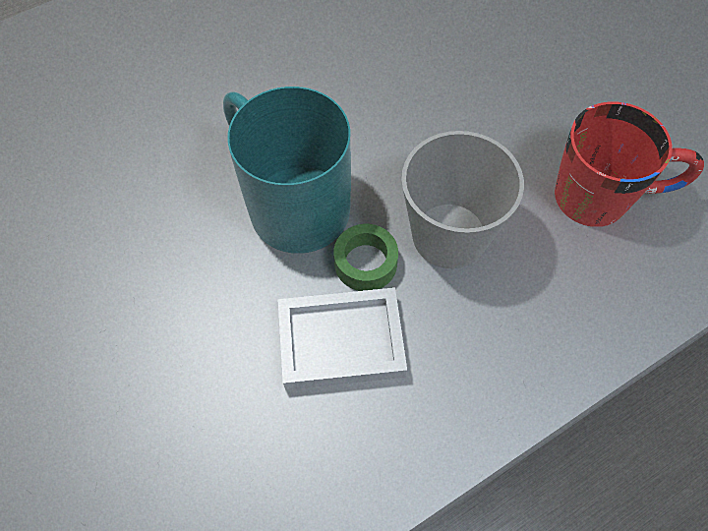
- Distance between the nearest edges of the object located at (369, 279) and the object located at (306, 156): 0.7 cm
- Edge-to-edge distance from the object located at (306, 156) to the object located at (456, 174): 3.8 cm
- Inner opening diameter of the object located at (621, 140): 6.7 cm
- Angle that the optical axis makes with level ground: 63°
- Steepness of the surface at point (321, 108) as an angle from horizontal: 90°
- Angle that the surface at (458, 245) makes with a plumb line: 9°
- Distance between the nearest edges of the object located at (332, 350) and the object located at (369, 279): 0.6 cm
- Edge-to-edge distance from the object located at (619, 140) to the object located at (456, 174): 4.5 cm
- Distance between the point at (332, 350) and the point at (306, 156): 16.4 cm
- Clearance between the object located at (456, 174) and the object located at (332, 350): 3.7 cm
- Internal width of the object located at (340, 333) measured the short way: 4.8 cm
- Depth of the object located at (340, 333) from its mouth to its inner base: 0.8 cm
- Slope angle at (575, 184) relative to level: 85°
